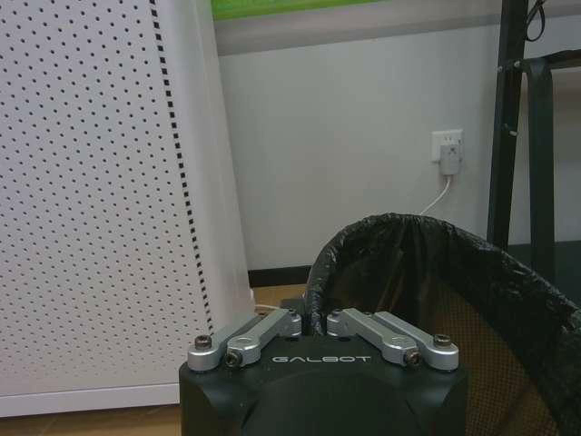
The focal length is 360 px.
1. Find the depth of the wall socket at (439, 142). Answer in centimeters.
It's roughly 100.5 cm from the lens.
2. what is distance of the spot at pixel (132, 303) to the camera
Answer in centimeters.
About 56.6 cm.
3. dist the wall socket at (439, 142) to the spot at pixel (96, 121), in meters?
It comes to 0.866 m.
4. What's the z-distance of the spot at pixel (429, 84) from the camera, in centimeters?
96.8 cm.
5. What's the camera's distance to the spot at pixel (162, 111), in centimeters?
48.2 cm.
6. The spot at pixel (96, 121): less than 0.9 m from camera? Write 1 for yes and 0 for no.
1
